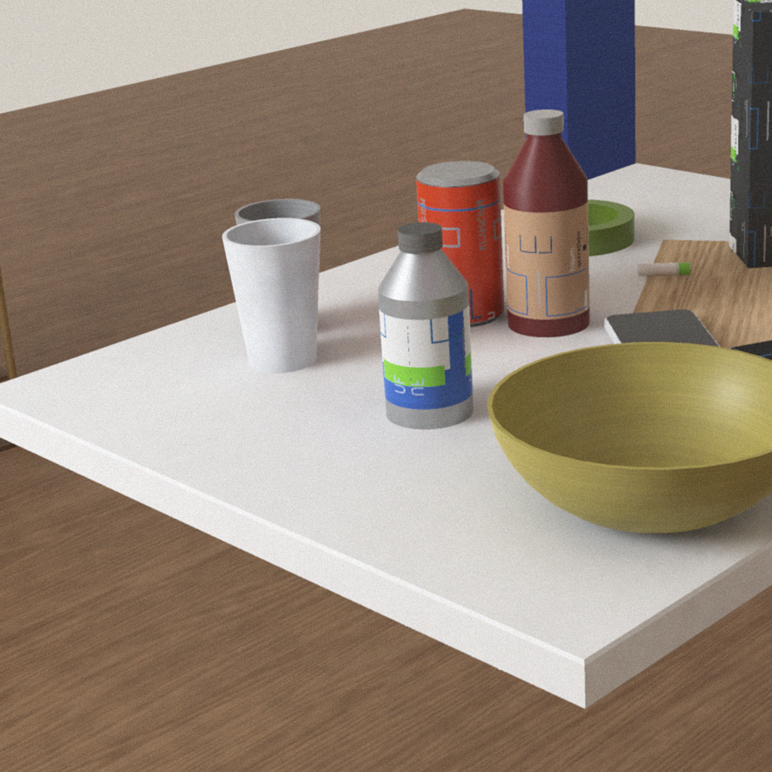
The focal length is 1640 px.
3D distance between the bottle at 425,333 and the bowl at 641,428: 0.16 meters
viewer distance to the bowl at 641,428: 1.06 meters
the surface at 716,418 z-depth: 1.05 meters
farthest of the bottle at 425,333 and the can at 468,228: the can
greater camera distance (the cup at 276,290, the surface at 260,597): the surface at 260,597
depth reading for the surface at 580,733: 2.10 meters
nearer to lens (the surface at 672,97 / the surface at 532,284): the surface at 532,284
